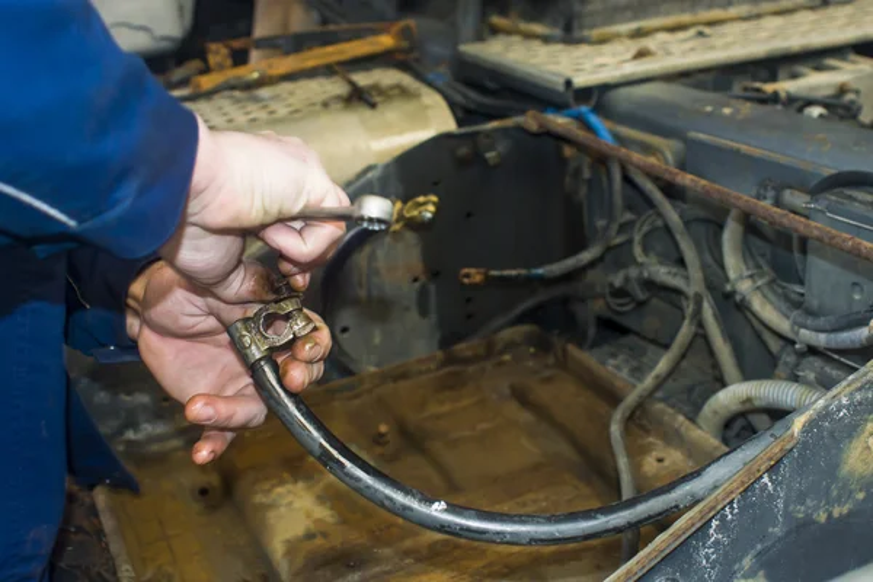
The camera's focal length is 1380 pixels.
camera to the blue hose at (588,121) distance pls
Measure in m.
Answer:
around 1.66 metres
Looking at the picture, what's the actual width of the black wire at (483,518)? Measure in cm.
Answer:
around 2 centimetres
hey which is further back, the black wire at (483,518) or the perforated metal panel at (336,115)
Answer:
the perforated metal panel
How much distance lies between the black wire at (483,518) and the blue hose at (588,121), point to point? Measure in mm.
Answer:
around 627 millimetres
